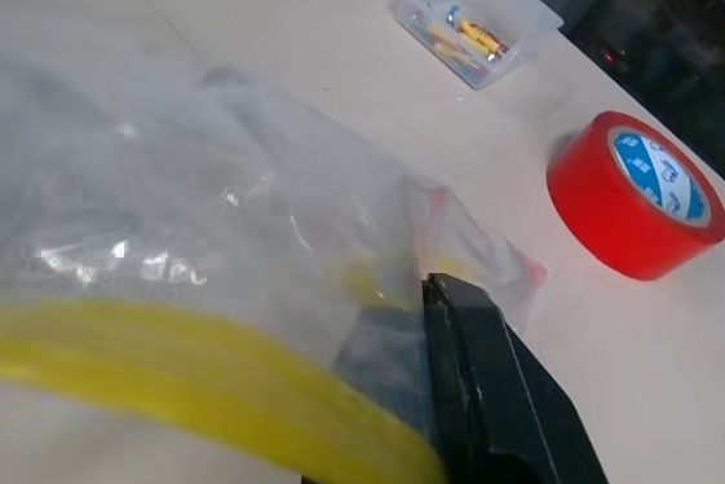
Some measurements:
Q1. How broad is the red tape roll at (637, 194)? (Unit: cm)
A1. 10.3 centimetres

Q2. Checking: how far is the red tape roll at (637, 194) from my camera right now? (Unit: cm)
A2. 29.4 centimetres

